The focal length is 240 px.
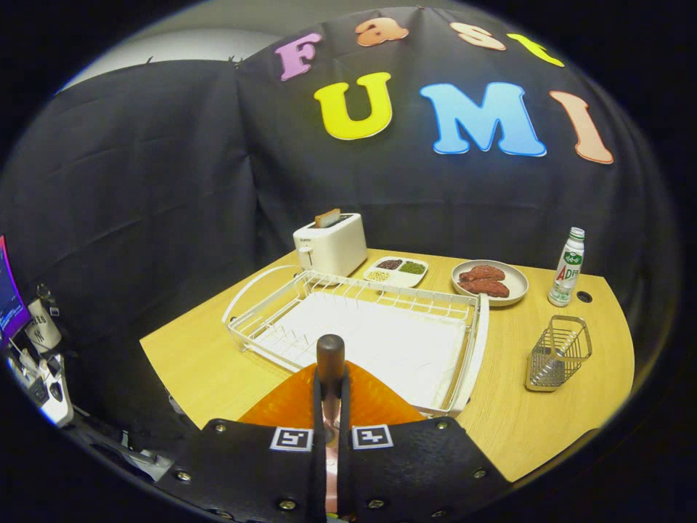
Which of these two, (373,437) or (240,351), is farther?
(240,351)

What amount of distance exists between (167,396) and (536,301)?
156.8 cm

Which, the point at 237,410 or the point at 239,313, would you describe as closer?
the point at 237,410

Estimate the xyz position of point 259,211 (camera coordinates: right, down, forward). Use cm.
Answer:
(-45.5, -30.4, 114.7)

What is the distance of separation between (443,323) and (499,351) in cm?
12.1

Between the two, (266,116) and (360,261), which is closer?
(360,261)

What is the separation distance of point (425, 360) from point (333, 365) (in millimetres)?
274

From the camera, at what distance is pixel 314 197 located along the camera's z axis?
929 millimetres

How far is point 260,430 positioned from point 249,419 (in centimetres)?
1.6

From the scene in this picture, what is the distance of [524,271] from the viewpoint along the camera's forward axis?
0.550 m

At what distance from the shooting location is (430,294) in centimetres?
40.1

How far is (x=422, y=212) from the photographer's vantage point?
0.730 m

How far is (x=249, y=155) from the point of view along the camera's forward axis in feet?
3.335

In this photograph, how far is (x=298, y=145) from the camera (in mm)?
858

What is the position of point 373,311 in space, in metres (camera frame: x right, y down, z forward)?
(0.051, 0.115, 0.465)

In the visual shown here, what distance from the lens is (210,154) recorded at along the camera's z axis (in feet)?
2.813

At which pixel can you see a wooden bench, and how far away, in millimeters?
[210, 362], 352 millimeters

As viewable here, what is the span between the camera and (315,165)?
34.03 inches
